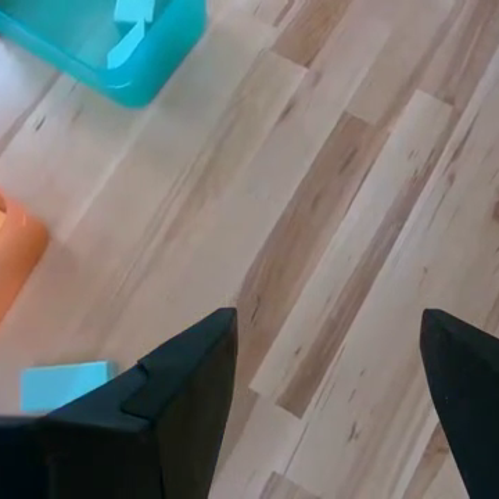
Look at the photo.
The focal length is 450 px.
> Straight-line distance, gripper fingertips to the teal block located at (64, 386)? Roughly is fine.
The gap is 27 cm.
